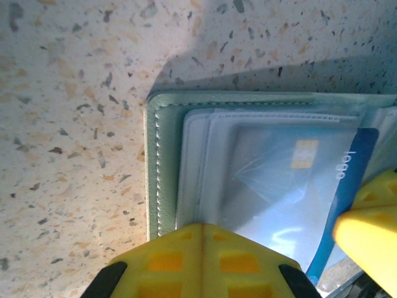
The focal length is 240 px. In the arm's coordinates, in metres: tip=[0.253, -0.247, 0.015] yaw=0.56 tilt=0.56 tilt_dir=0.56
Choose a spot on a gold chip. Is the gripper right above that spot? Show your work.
Gold chip: at (304, 154)
Going straight down, the gripper lands at: (192, 226)
Gap right in the image ≈ 0.040 m
Gap up in the image ≈ 0.029 m
Image right, in the arm's axes = (cos(yaw), sin(yaw)) = (cos(0.56), sin(0.56)) = (0.847, 0.531)
Image up, in the arm's axes = (-sin(yaw), cos(yaw)) = (-0.531, 0.847)
Move = gap right * image right + gap up * image up = 0.040 * (0.847, 0.531) + 0.029 * (-0.531, 0.847) = (0.018, 0.046) m
Goal = tip + move = (0.253, -0.247) + (0.018, 0.046) = (0.271, -0.201) m
Length of the move = sqrt(0.018^2 + 0.046^2) = 0.049 m
Lined up (within 0.02 m)? 0.049 >= 0.02, so no
